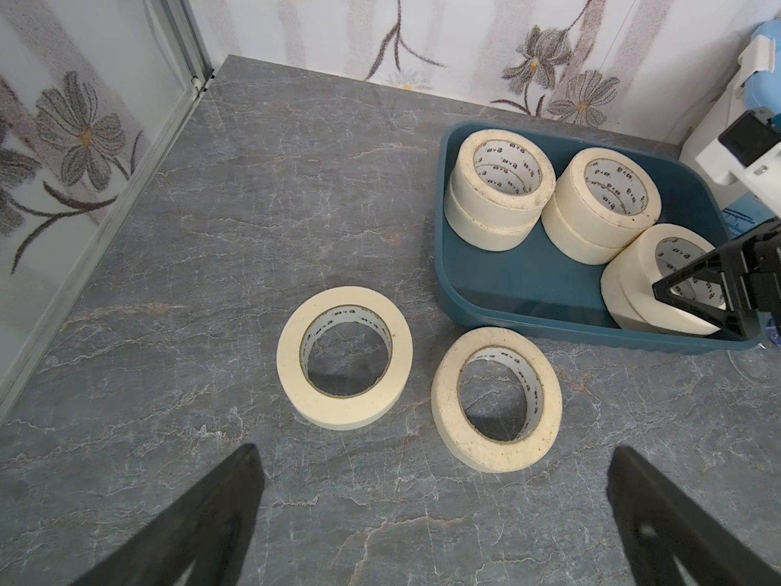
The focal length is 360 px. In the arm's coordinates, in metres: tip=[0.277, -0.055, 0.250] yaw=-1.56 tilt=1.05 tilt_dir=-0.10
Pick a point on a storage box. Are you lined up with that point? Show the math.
Storage box: at (520, 269)
Going straight down, the gripper lands at: (376, 493)
Gap right in the picture: about 0.153 m
Gap up in the picture: about 0.215 m
Picture right, in the arm's axes = (cos(yaw), sin(yaw)) = (cos(-1.56), sin(-1.56)) = (0.011, -1.000)
Picture up, in the arm's axes = (-sin(yaw), cos(yaw)) = (1.000, 0.011)
Move = gap right * picture right + gap up * picture up = 0.153 * (0.011, -1.000) + 0.215 * (1.000, 0.011) = (0.217, -0.151) m
Goal = tip + move = (0.277, -0.055) + (0.217, -0.151) = (0.494, -0.206) m
Length of the move = sqrt(0.217^2 + (-0.151)^2) = 0.264 m
Lined up (within 0.02 m)? 0.264 >= 0.02, so no
